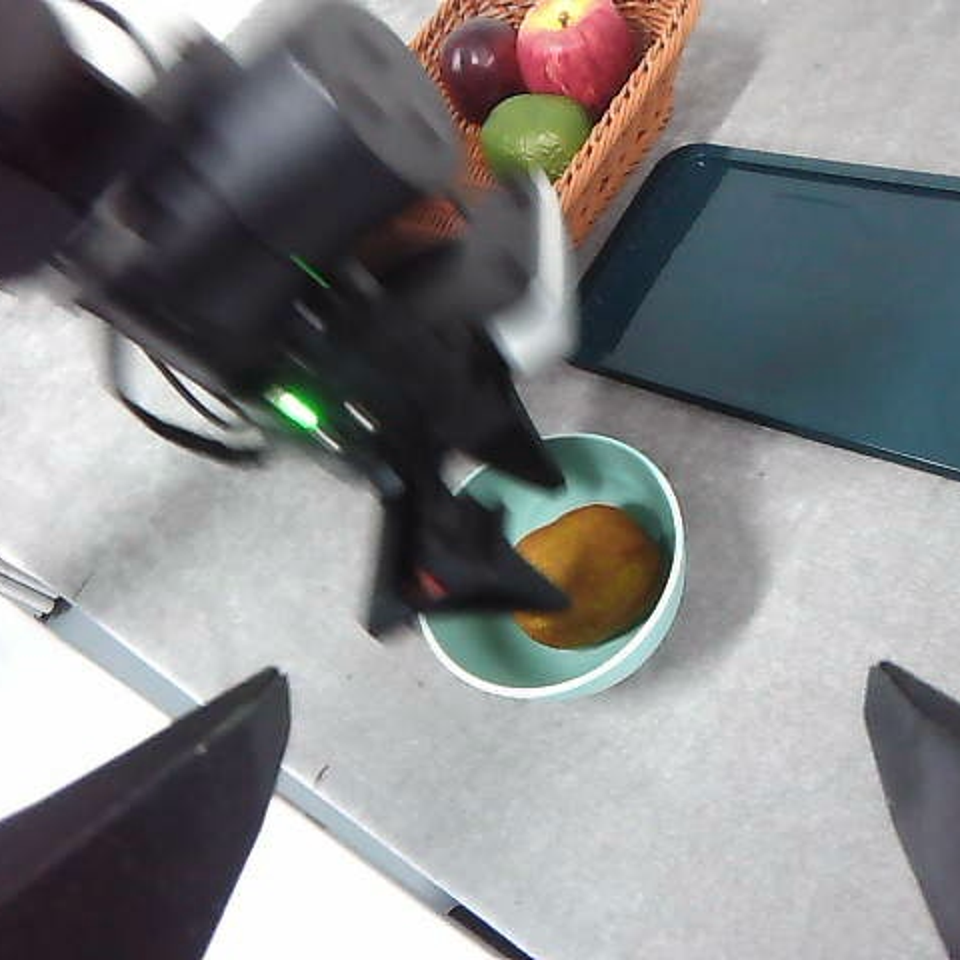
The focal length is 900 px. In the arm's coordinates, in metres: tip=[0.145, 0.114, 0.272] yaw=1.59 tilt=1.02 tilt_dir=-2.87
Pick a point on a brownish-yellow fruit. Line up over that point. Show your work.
Brownish-yellow fruit: pixel (595, 551)
Spot straight below the gripper: (845, 944)
Gap right in the picture ≈ -0.072 m
Gap up in the picture ≈ 0.144 m
Picture right, in the arm's axes = (cos(yaw), sin(yaw)) = (cos(1.59), sin(1.59)) = (-0.019, 1.000)
Picture up, in the arm's axes = (-sin(yaw), cos(yaw)) = (-1.000, -0.019)
Move = gap right * picture right + gap up * picture up = -0.072 * (-0.019, 1.000) + 0.144 * (-1.000, -0.019) = (-0.143, -0.075) m
New position = tip + move = (0.145, 0.114) + (-0.143, -0.075) = (0.002, 0.039) m
Distance to move = sqrt((-0.143)^2 + (-0.075)^2) = 0.161 m
Lined up to begin with (within 0.02 m)? 0.161 >= 0.02, so no
